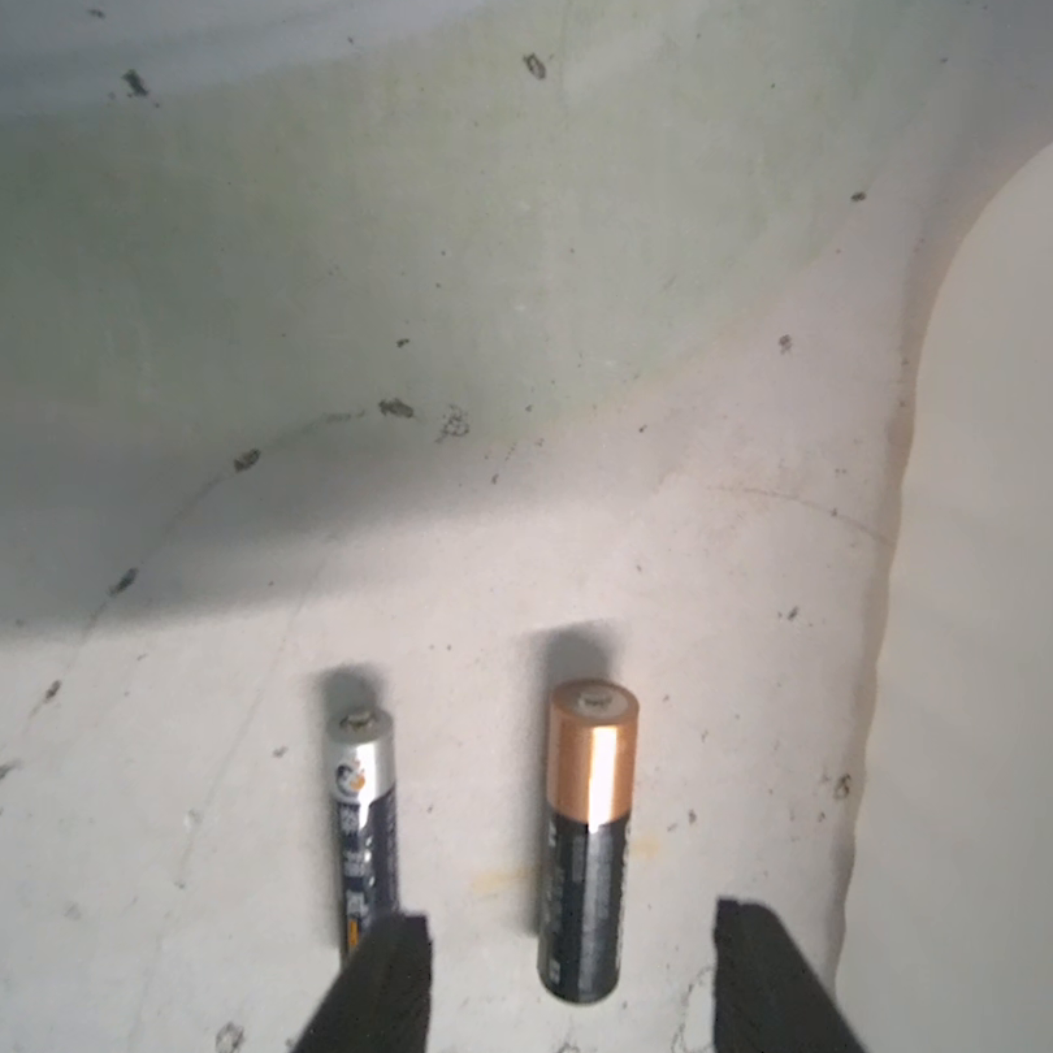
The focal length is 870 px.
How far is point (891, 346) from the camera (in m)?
0.146
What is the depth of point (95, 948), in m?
0.130
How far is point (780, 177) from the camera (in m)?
0.133
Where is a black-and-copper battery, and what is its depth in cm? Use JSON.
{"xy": [593, 714], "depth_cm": 13.4}
